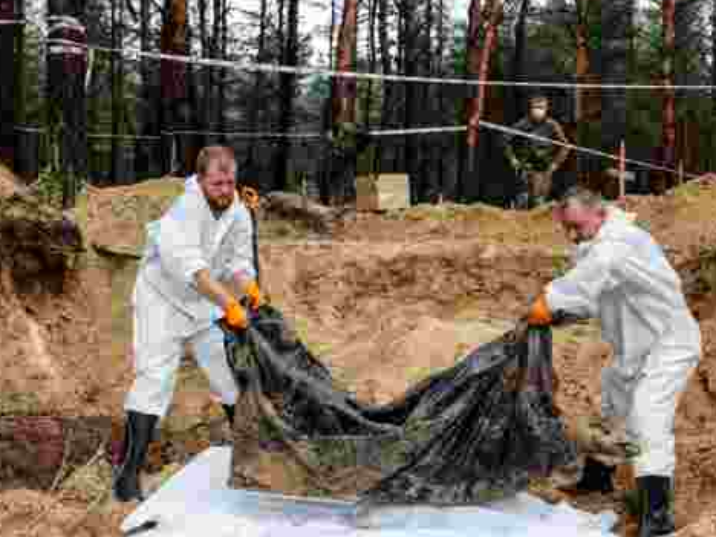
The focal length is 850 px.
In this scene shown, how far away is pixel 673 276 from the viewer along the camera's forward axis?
13.4ft

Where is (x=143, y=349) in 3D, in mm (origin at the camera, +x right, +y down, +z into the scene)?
(-1081, 411, 4259)

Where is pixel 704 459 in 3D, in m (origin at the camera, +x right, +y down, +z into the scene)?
(1.93, 1.07, 4.69)

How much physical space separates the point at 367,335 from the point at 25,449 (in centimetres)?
304

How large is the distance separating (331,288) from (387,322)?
0.73 m

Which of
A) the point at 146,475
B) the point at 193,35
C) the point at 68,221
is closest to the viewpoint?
the point at 146,475

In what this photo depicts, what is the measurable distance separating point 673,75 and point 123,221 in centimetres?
1753

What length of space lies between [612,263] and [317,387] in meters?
1.47

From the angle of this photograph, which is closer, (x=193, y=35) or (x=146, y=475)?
(x=146, y=475)

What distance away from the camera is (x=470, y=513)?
3445mm

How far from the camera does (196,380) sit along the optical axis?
5958 millimetres

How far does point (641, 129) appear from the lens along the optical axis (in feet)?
83.6

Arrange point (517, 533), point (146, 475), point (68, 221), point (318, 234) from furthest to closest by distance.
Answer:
1. point (318, 234)
2. point (68, 221)
3. point (146, 475)
4. point (517, 533)

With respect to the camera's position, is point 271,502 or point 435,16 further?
point 435,16

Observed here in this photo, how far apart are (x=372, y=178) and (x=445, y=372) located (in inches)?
266

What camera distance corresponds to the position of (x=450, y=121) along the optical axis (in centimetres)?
2658

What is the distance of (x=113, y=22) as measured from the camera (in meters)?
21.7

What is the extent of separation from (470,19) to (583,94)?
5.29m

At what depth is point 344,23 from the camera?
12.5m

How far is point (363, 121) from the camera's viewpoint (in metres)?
21.8

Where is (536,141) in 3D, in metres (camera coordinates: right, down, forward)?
(2.14, -1.51, 10.31)

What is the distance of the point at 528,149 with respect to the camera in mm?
10467
